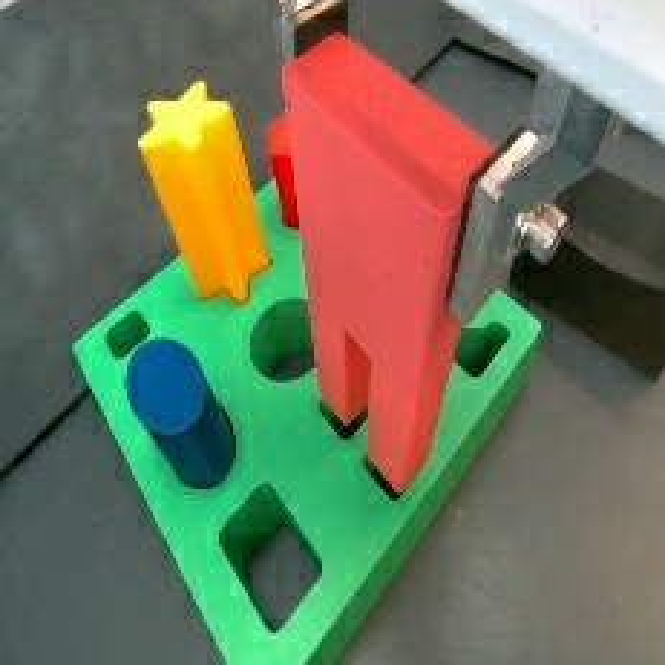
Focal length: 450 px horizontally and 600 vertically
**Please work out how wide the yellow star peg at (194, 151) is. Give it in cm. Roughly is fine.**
5 cm.

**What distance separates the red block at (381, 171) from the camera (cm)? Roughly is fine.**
12 cm.

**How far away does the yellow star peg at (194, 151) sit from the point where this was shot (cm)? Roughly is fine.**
25 cm.

